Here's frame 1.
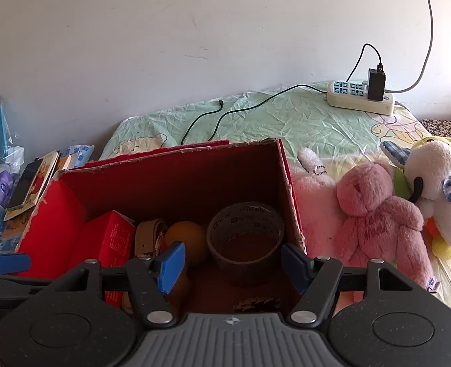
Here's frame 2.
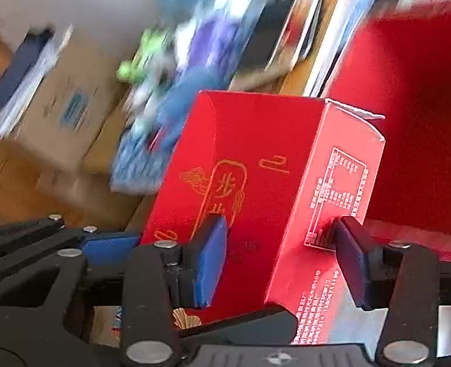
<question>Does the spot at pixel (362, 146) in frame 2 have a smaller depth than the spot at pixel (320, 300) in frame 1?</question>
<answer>No.</answer>
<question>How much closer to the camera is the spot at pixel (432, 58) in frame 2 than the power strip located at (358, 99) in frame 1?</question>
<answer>15 centimetres.</answer>
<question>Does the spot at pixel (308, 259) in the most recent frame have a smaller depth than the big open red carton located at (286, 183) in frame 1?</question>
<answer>Yes.</answer>
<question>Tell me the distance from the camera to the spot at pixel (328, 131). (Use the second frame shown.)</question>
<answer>~13 centimetres.</answer>
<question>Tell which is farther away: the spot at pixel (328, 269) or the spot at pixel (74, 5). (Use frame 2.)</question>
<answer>The spot at pixel (74, 5).</answer>
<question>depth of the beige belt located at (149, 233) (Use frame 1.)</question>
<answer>~29 centimetres.</answer>
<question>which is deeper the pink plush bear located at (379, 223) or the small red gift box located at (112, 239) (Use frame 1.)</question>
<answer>The small red gift box.</answer>
